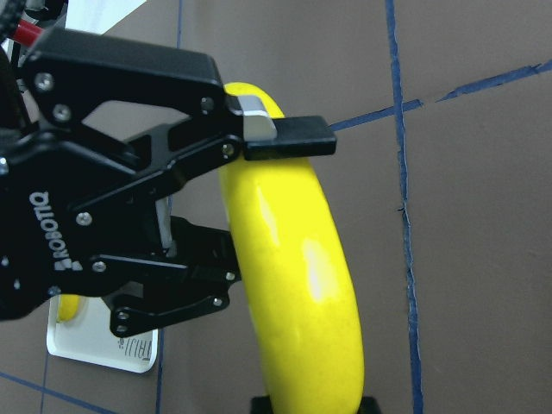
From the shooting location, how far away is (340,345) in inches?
5.22

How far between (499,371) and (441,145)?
0.696ft

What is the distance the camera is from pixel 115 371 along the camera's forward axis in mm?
686

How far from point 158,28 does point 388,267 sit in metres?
0.66

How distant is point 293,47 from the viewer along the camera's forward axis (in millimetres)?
549

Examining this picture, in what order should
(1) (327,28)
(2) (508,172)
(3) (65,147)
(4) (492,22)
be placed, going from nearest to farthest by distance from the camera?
1. (3) (65,147)
2. (2) (508,172)
3. (4) (492,22)
4. (1) (327,28)

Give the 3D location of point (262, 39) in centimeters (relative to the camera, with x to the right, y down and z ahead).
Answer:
(-2.1, -24.6, 58.9)

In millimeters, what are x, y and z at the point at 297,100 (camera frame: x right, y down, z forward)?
(28, -139, 527)

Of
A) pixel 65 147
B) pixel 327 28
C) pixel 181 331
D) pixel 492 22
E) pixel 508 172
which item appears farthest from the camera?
pixel 181 331

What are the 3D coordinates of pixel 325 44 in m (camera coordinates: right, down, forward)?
(0.063, -0.208, 0.514)

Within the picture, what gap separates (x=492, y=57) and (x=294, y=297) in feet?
1.19

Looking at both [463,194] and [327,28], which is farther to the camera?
[327,28]

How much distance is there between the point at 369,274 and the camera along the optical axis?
0.42 metres

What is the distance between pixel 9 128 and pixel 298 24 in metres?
0.47

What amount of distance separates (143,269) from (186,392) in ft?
1.54

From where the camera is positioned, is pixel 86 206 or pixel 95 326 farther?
pixel 95 326

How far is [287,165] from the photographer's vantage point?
0.527ft

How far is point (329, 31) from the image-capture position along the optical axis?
20.22 inches

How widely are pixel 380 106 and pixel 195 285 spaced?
1.090ft

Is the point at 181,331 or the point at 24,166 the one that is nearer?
the point at 24,166

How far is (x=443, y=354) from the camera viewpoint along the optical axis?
1.204 ft

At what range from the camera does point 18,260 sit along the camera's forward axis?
0.16 meters

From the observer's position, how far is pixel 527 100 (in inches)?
14.09
